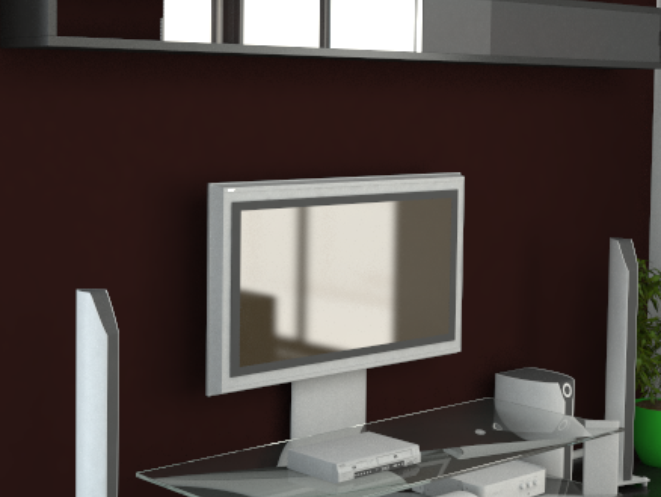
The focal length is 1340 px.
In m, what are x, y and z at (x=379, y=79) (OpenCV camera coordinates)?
(0.21, -0.73, 5.79)

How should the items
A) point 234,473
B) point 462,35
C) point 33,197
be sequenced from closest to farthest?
point 33,197
point 234,473
point 462,35

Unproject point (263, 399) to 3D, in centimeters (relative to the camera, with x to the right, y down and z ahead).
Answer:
(-28, 61, 549)

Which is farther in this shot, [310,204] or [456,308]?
[456,308]

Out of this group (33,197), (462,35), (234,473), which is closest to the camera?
(33,197)

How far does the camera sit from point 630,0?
23.1ft

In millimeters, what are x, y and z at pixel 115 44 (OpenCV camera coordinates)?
(-724, -686, 4444)

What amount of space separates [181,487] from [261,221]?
104 centimetres

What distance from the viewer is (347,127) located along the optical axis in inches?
224

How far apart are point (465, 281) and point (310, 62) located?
56.0 inches

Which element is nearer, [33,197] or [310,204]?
[33,197]

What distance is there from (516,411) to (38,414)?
2.33 metres

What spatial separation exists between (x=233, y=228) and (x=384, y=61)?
1.18m

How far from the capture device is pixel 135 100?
489cm

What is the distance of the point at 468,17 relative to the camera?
571cm

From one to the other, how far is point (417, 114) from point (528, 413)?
1422mm

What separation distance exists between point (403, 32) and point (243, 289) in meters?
1.26

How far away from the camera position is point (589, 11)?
630 cm

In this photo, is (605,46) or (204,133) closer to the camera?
(204,133)

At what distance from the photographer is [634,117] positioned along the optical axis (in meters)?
7.17

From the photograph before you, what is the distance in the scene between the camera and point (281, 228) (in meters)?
5.20

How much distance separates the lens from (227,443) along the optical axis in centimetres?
537

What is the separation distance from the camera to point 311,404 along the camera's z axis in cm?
558
